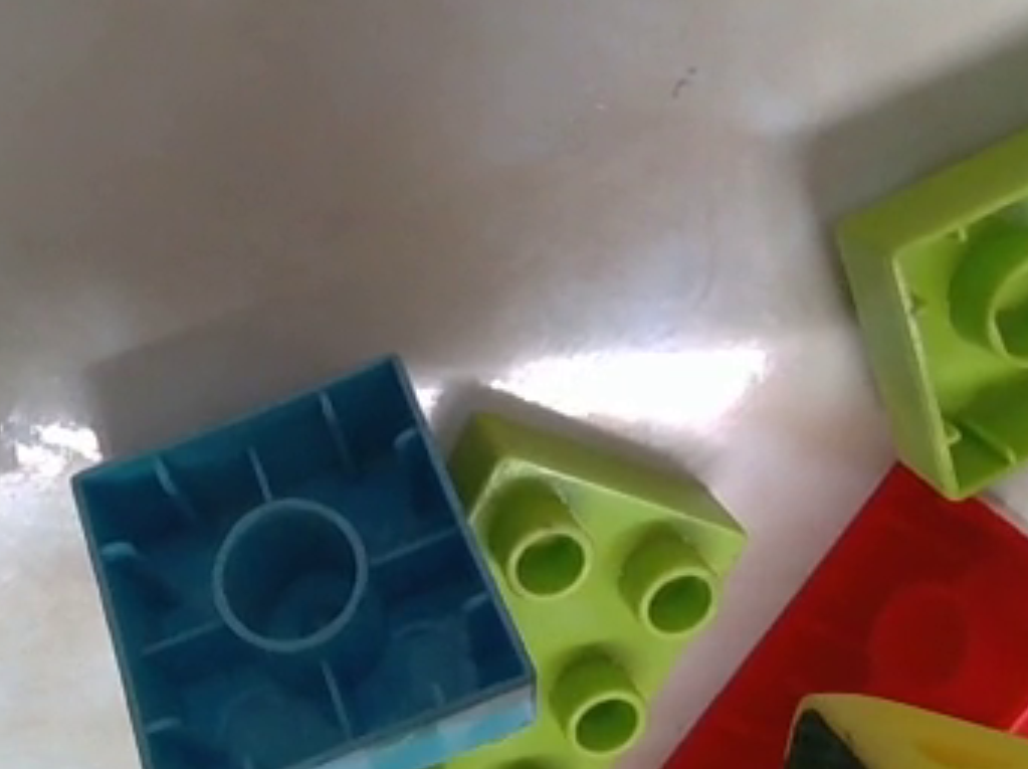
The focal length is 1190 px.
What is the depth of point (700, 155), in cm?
12.0
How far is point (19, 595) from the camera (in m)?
0.123
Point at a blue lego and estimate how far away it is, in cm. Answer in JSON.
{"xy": [315, 643], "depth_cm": 10.0}
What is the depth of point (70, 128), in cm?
10.7
